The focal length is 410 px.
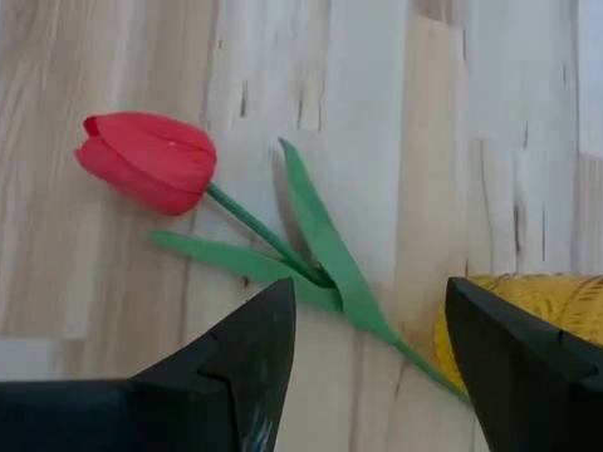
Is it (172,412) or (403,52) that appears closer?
(172,412)

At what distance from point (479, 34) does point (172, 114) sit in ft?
0.600

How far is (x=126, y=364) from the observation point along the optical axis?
6.51 inches

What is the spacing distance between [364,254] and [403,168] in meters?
0.051

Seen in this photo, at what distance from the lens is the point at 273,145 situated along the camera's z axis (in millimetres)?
192

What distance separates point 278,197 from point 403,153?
7.2 cm

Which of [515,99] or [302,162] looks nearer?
[302,162]

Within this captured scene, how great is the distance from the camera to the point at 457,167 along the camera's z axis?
0.721ft

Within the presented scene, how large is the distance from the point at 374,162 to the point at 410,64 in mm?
62

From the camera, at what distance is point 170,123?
5.99 inches

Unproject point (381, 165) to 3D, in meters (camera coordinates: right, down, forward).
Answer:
(0.041, -0.031, 0.207)

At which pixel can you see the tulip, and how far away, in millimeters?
(150,160), 143 millimeters

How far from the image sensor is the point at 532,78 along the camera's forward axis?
0.796 feet

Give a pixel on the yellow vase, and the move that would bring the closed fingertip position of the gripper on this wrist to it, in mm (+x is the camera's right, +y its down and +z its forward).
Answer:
(591, 320), offset (81, 14, 25)

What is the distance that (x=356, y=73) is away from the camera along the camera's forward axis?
20.8cm

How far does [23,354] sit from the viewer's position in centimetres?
15.7

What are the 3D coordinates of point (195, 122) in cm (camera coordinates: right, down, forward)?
(-4.6, -4.6, 18.3)

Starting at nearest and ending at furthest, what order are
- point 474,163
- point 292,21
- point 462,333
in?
point 462,333, point 292,21, point 474,163

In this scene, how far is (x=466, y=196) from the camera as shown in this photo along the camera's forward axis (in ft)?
0.720
